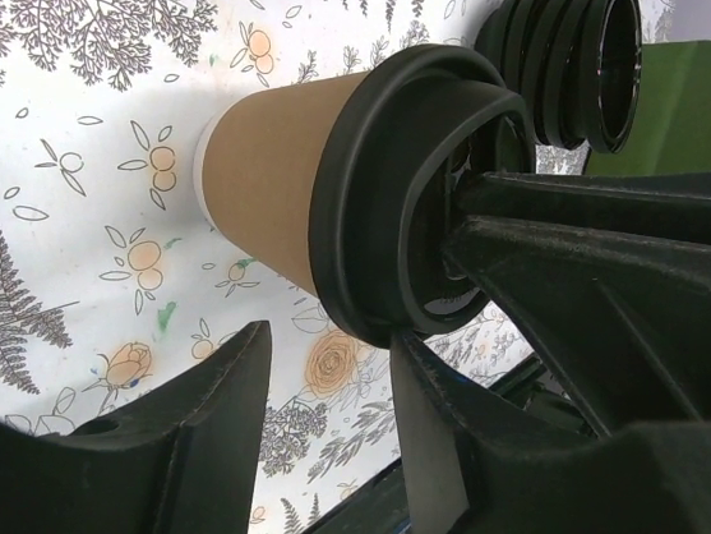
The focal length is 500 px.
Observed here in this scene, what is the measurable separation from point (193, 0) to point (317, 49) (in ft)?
0.20

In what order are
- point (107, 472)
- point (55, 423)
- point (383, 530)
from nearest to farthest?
1. point (107, 472)
2. point (55, 423)
3. point (383, 530)

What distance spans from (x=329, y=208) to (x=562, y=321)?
0.211ft

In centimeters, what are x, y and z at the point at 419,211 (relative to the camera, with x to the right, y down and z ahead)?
(1.6, -1.4, 12.5)

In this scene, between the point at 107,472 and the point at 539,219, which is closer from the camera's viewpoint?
the point at 107,472

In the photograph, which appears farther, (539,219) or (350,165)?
(539,219)

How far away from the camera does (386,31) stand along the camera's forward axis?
245 millimetres

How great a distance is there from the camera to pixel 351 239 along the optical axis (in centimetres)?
12.1

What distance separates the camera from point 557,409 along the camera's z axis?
0.46 meters

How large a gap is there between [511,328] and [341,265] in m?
0.35

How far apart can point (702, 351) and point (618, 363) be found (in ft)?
0.06

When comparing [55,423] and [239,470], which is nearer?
[239,470]

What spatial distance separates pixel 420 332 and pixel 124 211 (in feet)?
0.37

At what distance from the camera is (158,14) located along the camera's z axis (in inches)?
6.61

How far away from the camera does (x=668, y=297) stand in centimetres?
11.2

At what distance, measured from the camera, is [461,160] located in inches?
5.23

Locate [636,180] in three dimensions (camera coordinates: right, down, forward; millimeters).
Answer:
(72, -22, 131)

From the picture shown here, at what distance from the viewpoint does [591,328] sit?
124mm

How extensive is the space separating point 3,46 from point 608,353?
0.19 metres

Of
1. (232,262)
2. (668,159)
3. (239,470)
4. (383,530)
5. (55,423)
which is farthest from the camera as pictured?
(668,159)

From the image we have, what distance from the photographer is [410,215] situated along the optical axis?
0.383ft

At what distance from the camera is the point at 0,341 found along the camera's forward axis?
156 millimetres

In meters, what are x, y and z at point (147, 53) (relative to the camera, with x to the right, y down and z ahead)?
(-0.071, -0.073, 0.168)
